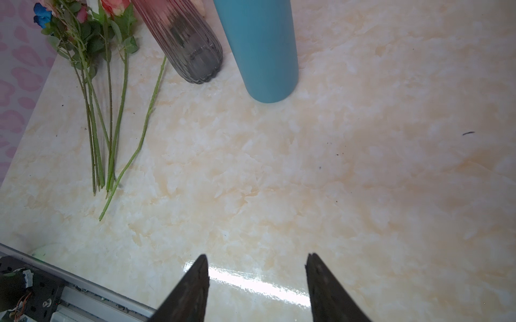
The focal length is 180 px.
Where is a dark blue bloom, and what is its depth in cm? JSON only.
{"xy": [42, 18], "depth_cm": 46.0}
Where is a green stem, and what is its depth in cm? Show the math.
Position in the image: (126, 67)
Edge pixels: (108, 190), (127, 54)
Size in the image = √((127 − 108)² + (190 − 54)²) = 137 px
Real size ≈ 32.8 cm
Distance = focal length × real size / size in the image = 180 × 32.8 / 137 = 43.1 cm
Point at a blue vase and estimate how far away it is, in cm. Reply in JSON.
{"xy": [257, 21], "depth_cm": 19.3}
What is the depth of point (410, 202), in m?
0.248
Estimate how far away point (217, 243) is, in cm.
30.0
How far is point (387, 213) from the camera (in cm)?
25.2
